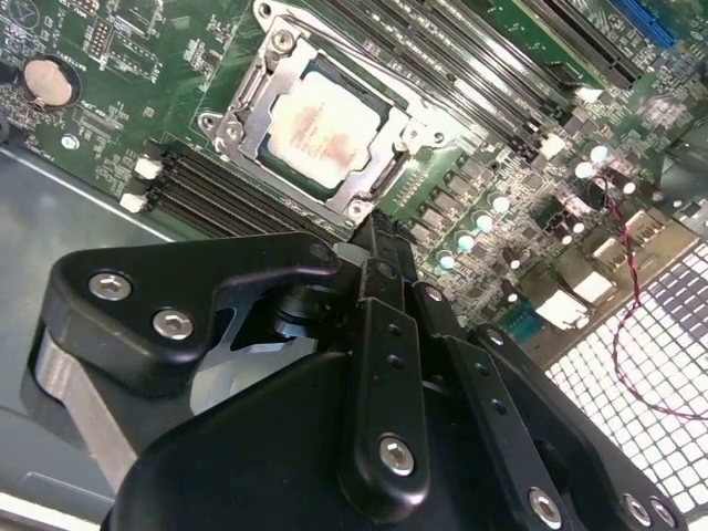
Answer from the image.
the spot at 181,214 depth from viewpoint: 0.228 m
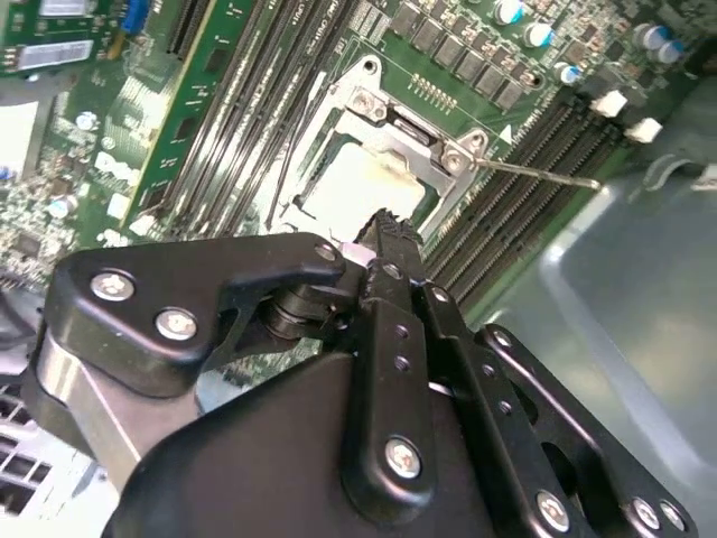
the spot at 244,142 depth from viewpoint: 0.193 m
